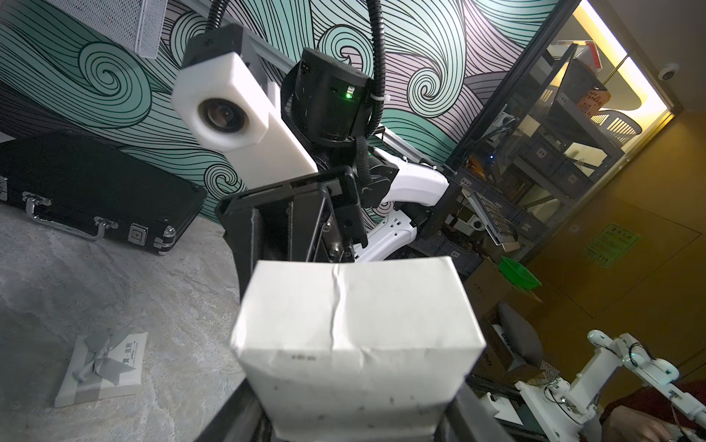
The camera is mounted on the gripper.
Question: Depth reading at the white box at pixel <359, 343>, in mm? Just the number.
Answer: 66

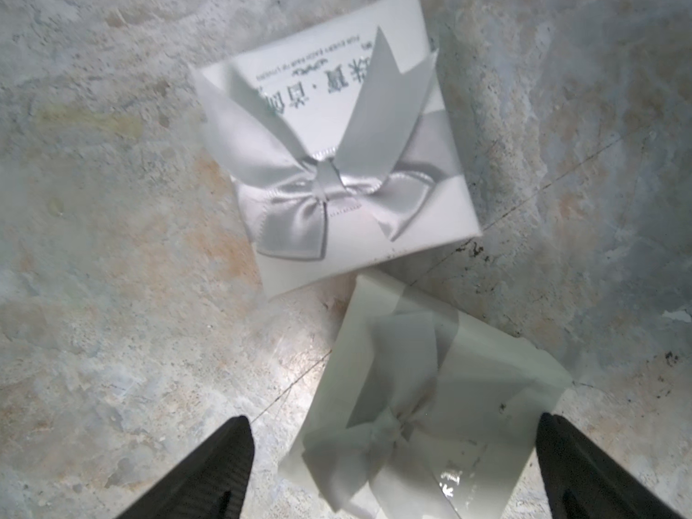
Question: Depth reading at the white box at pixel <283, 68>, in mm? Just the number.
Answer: 97

